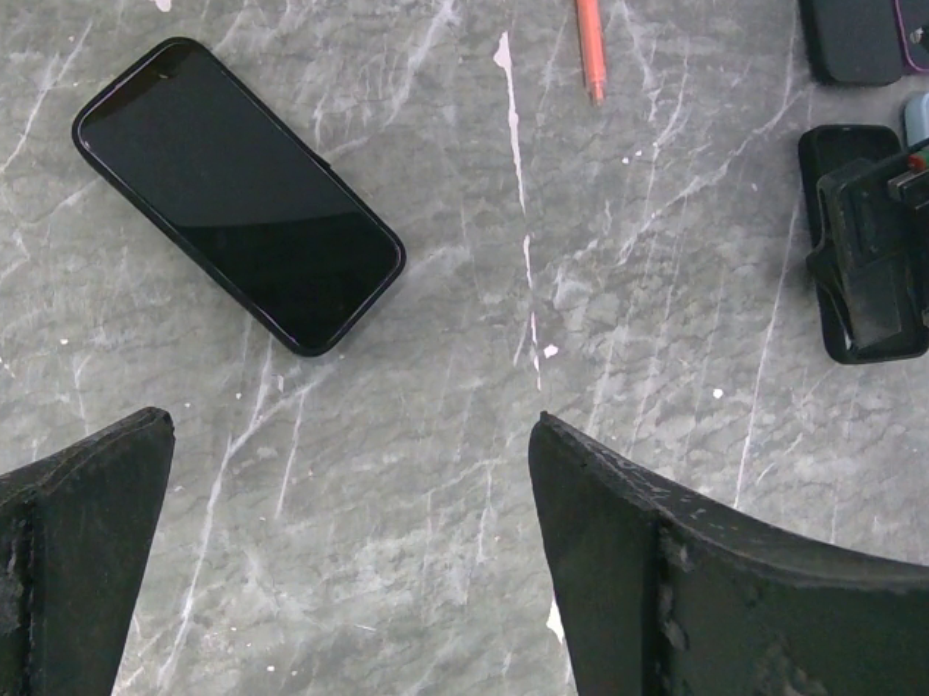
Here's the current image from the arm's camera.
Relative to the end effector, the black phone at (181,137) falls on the left.
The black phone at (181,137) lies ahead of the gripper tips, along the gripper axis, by 0.17 metres.
